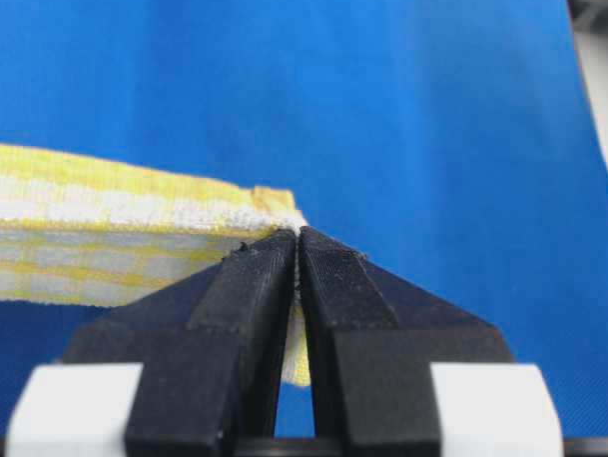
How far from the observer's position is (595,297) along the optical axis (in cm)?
31.0

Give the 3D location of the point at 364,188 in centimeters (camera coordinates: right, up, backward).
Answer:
(2.8, 1.8, -29.4)

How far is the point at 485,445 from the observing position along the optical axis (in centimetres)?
6.9

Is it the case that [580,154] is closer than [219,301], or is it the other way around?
[219,301]

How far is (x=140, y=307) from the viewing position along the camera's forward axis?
0.102 meters

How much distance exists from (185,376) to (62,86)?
0.220m

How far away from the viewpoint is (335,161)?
0.295 metres

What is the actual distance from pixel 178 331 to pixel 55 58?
0.217 m

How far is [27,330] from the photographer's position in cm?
21.8

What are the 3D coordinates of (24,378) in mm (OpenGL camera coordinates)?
(-94, -50, -211)

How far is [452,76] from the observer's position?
343 mm

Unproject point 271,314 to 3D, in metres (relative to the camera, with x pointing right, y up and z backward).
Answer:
(-0.006, -0.016, -0.118)

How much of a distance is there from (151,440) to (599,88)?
145.3cm

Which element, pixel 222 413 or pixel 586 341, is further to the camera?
pixel 586 341

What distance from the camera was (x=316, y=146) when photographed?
0.295m

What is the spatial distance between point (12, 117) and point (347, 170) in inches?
5.71

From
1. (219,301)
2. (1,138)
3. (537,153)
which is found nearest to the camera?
(219,301)

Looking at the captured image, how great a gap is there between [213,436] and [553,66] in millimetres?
358

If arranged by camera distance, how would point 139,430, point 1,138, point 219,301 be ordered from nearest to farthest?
1. point 139,430
2. point 219,301
3. point 1,138

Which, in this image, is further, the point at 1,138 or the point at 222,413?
the point at 1,138

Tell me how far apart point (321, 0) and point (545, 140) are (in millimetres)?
141

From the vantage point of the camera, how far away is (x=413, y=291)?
0.111 metres

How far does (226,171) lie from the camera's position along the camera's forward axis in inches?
10.75
